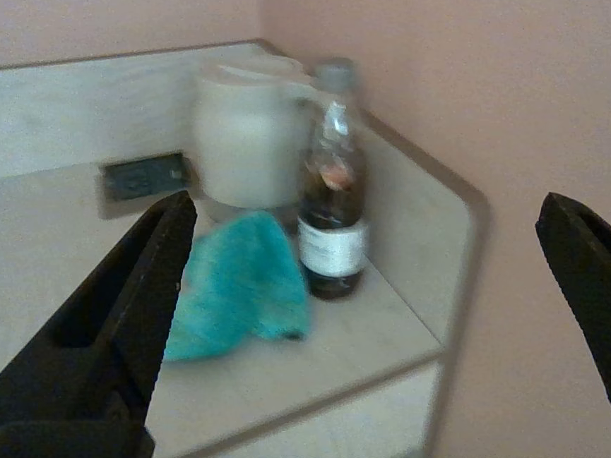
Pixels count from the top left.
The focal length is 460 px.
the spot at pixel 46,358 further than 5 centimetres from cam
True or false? true
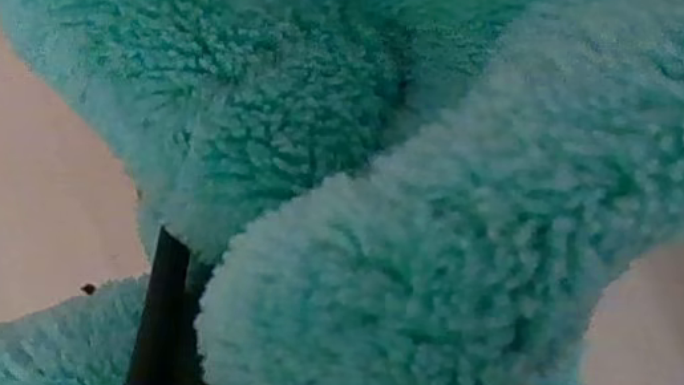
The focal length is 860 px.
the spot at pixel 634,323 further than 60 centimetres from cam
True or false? false
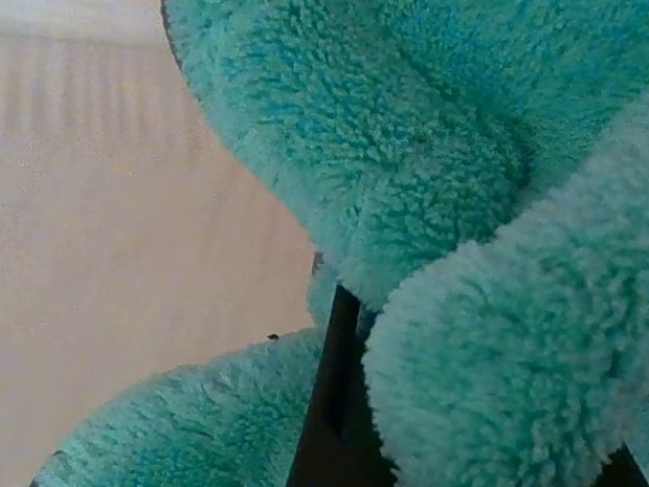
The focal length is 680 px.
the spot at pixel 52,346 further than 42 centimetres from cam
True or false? false
